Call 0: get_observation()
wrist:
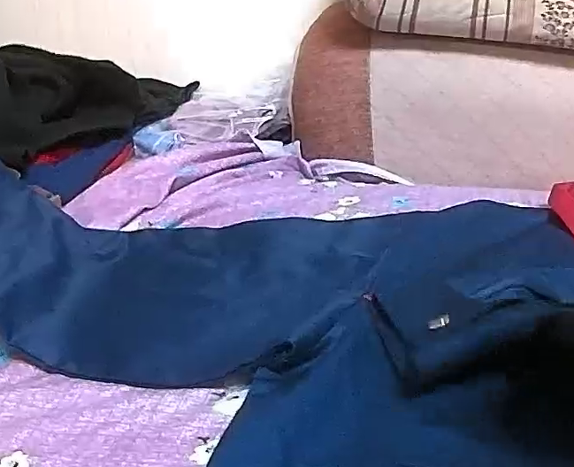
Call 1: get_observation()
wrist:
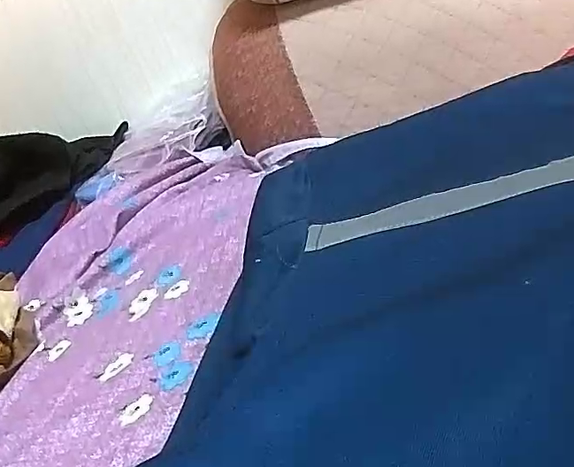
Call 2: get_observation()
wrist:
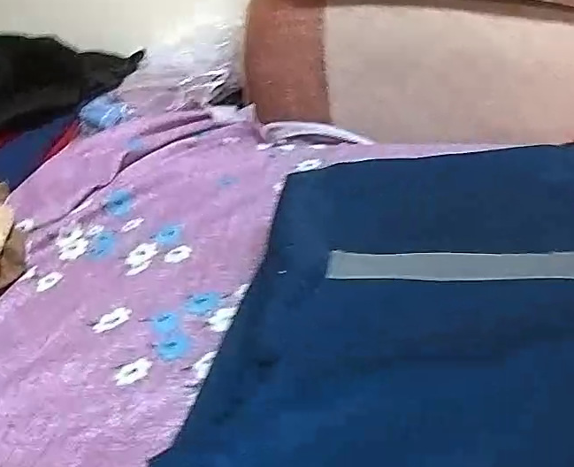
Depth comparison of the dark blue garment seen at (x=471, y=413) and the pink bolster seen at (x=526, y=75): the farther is the pink bolster.
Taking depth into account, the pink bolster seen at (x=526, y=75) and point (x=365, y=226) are 15 in apart.
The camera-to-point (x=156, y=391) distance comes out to 11 in.
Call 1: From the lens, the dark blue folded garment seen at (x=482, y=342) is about 6 in away.
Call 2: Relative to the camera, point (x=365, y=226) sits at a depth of 12 in.
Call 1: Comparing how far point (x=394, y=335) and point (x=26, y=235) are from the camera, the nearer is point (x=394, y=335).
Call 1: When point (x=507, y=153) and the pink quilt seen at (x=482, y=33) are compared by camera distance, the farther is the pink quilt seen at (x=482, y=33).
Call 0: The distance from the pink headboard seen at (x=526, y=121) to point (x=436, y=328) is 16 in.
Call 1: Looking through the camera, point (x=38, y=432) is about 11 in away.
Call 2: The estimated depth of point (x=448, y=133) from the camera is 23 in.
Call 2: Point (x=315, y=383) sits 8 in from the camera.
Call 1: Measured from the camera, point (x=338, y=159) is 13 in away.
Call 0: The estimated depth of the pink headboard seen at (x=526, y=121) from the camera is 23 in.
